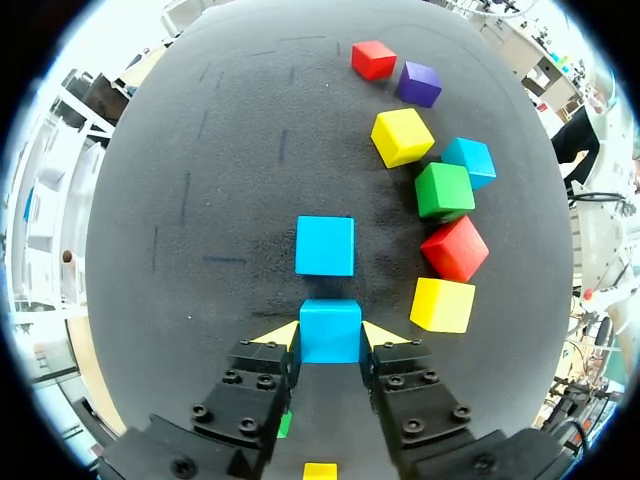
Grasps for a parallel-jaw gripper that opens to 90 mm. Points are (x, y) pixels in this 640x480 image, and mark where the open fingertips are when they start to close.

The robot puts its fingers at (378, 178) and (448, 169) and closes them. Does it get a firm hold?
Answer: No

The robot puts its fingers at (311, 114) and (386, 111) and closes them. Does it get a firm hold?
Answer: No

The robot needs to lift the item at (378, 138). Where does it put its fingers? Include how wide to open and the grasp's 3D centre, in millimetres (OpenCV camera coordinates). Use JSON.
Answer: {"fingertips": [[371, 168], [434, 153]], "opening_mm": 56, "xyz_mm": [55, -62, 137]}

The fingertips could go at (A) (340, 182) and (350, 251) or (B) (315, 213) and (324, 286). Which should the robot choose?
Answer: B

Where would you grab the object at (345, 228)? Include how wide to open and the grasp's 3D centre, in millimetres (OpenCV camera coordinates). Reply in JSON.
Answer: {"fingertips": [[284, 248], [367, 250]], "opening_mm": 52, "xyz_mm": [-2, 3, 130]}

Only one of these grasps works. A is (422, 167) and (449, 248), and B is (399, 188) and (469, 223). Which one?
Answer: B

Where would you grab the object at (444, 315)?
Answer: [[403, 225], [474, 222]]

